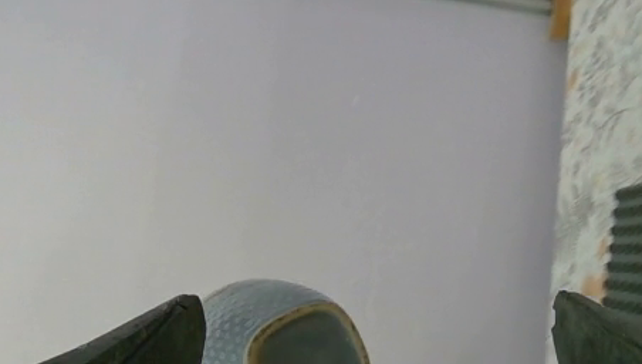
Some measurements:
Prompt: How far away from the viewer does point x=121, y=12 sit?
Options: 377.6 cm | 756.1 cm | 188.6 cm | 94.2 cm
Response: 94.2 cm

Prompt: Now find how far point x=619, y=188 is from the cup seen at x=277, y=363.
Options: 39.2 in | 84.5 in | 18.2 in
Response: 18.2 in

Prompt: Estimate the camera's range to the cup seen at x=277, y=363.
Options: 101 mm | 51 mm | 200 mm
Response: 200 mm

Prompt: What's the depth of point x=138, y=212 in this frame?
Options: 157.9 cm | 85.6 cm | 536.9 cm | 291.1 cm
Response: 85.6 cm

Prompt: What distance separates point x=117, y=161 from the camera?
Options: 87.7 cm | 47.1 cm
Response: 87.7 cm

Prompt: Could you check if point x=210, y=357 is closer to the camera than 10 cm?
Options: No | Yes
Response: No

